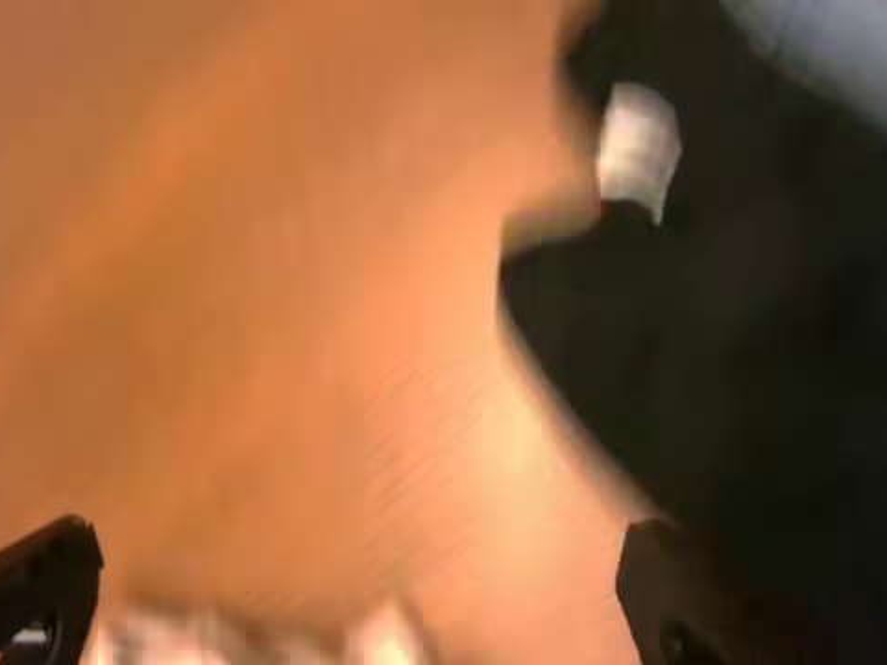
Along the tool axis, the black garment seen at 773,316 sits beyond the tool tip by 0.170 m.
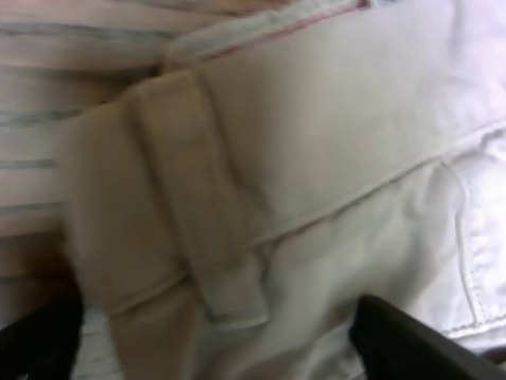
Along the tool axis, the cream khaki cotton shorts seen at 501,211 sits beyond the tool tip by 0.006 m.
